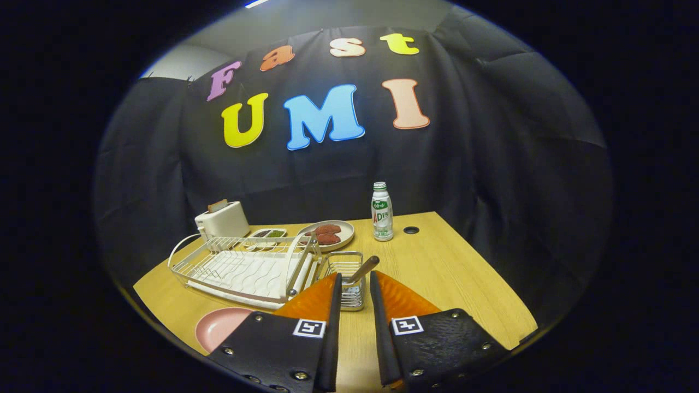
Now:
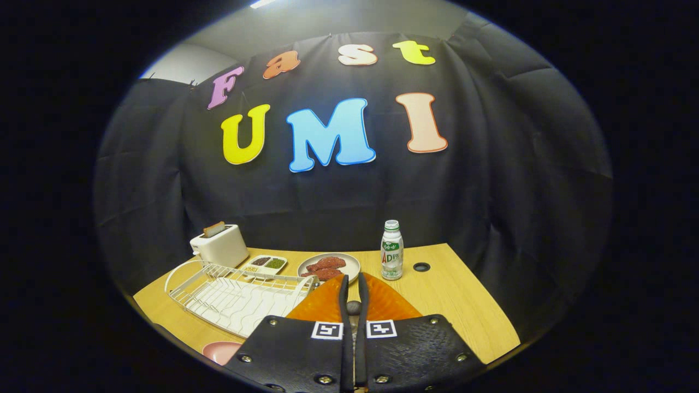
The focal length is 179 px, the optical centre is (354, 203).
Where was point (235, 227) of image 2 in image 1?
[237, 203]
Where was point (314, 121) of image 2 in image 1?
[309, 106]
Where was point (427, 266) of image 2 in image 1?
[416, 229]
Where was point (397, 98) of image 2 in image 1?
[383, 83]
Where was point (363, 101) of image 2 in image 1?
[353, 87]
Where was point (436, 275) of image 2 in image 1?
[425, 237]
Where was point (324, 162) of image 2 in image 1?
[319, 140]
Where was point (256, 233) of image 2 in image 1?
[257, 210]
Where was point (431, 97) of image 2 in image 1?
[414, 82]
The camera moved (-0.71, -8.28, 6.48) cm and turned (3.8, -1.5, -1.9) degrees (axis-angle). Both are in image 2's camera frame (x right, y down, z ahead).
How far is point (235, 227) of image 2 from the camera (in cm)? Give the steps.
In image 1: (237, 203)
Lens distortion: too large to triangulate
Depth ≈ 58.9 cm
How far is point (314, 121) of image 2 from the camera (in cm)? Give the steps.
In image 1: (309, 106)
Lens distortion: too large to triangulate
Depth ≈ 61.9 cm
